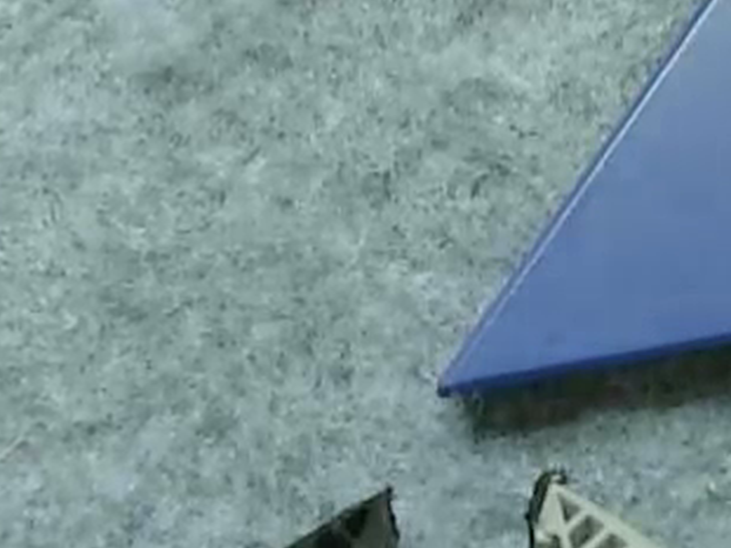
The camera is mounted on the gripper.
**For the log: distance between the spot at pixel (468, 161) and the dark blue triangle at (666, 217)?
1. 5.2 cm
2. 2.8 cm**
2

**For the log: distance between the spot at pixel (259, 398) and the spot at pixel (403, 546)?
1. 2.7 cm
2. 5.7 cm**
1

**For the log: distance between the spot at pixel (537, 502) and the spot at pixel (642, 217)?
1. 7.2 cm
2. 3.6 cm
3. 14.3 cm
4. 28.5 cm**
2

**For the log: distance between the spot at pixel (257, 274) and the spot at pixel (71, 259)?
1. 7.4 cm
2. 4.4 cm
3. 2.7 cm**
3

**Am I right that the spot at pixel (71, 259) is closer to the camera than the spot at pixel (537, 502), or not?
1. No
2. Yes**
1

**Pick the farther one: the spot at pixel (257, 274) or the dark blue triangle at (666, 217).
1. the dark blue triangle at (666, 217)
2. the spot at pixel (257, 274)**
2

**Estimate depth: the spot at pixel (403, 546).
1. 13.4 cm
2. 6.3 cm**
1

